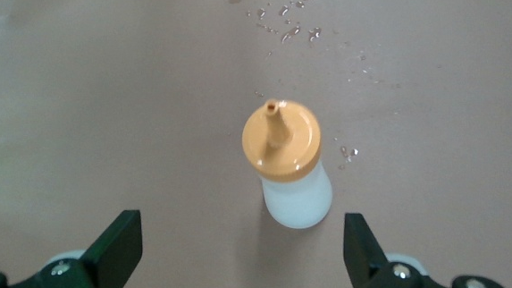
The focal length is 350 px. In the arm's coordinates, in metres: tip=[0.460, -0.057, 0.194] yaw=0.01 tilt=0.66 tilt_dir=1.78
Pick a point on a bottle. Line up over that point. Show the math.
Bottle: at (281, 134)
Spot straight below the gripper: (289, 257)
Error right in the picture ≈ 0.015 m (measured in the arm's xy plane; from this camera angle, the point appears left of the landing spot)
Error up in the picture ≈ 0.057 m
Picture right, in the arm's axes = (cos(yaw), sin(yaw)) = (cos(0.01), sin(0.01)) = (1.000, 0.010)
Picture up, in the arm's axes = (-sin(yaw), cos(yaw)) = (-0.010, 1.000)
Move = error right · picture right + error up · picture up = 0.015 · (1.000, 0.010) + 0.057 · (-0.010, 1.000) = (0.014, 0.057) m
Target = tip + move = (0.460, -0.057) + (0.014, 0.057) = (0.474, 0.000) m
Length of the move = √(0.014² + 0.057²) = 0.059 m
Lined up before the move (within 0.02 m)? 0.059 ≥ 0.02, so no
